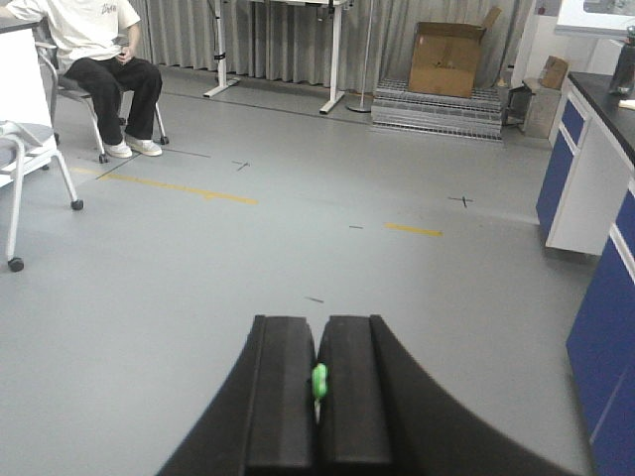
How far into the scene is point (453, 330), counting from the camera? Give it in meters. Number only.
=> 1.75
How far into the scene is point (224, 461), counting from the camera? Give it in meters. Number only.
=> 0.07
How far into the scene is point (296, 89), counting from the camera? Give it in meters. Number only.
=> 4.54
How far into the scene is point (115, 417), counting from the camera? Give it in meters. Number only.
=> 1.37
